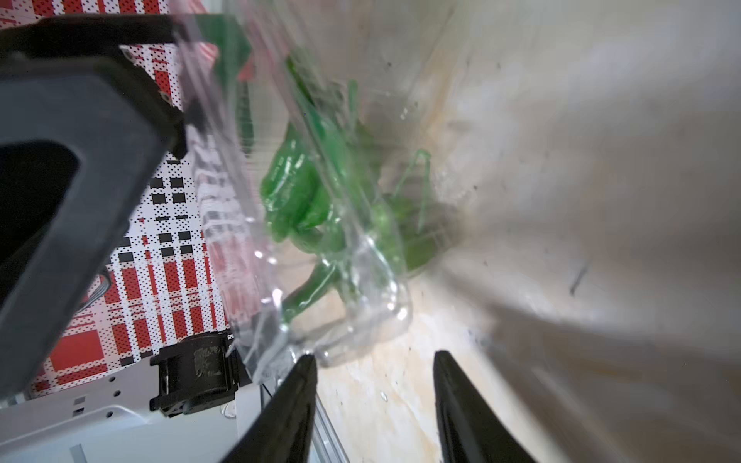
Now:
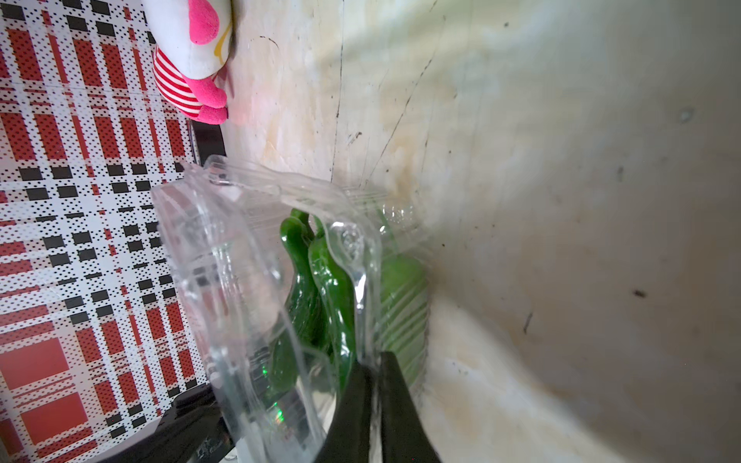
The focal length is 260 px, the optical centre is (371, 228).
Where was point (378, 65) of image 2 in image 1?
out of view
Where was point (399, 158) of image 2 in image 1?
[433, 85]
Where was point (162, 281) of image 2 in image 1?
[181, 237]
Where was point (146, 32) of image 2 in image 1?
out of view
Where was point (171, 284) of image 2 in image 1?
[189, 241]
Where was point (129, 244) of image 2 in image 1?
[153, 196]
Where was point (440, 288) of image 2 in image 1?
[467, 241]
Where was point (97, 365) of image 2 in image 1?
[115, 307]
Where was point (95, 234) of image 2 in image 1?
hidden
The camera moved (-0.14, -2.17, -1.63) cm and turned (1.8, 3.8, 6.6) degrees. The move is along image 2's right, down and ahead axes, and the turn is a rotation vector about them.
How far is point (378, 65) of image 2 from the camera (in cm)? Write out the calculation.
In image 1: out of view, so can't triangulate
Depth ≈ 12.8 cm
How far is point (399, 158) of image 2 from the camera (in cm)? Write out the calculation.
In image 1: (433, 85)
Lens distortion: small, but non-square pixels can throw off triangulation
Depth ≈ 12.7 cm
